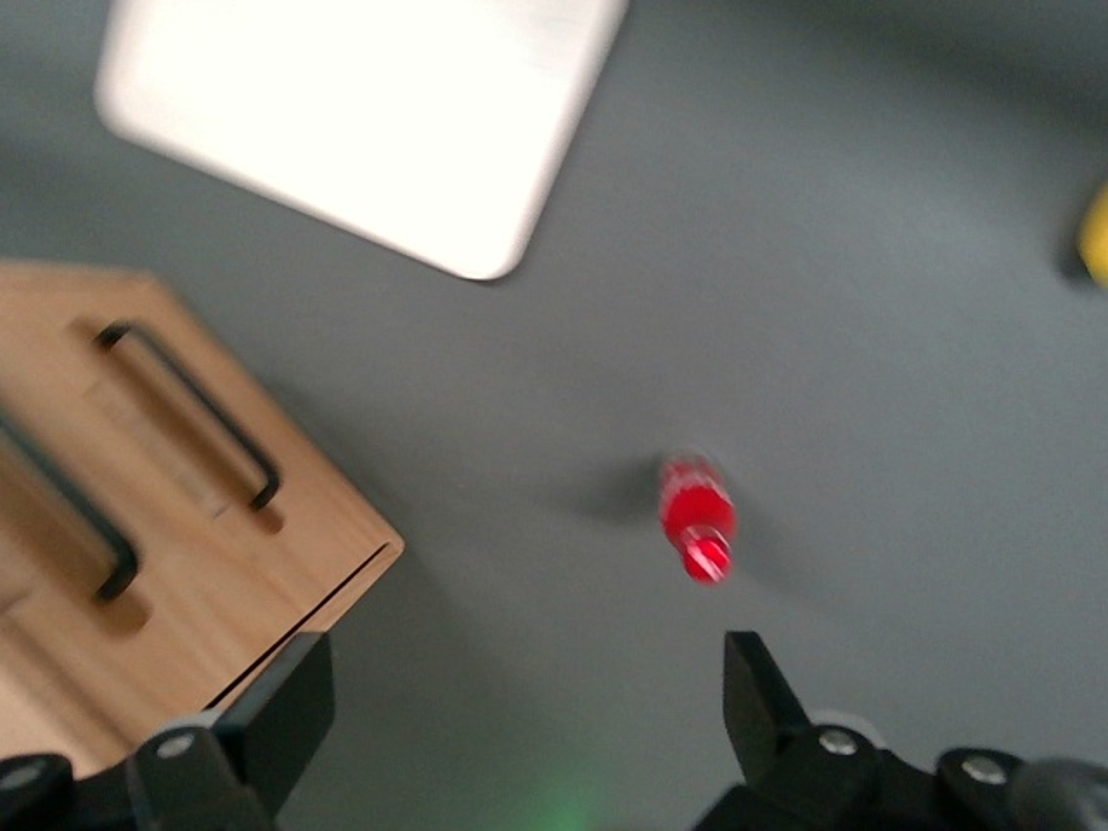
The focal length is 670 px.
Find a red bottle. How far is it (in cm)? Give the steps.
Pixel: (698, 509)
Edge pixels: (662, 519), (736, 519)
Span in pixels = 736 - 662 = 74 px
True span: about 5.3 cm
Depth = focal length * true span / span in pixels = 670 * 5.3 / 74 = 48.0 cm
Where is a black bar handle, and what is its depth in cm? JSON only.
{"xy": [116, 329], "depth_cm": 48.7}
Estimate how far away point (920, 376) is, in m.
0.544
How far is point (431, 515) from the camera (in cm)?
61.6
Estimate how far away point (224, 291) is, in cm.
59.6
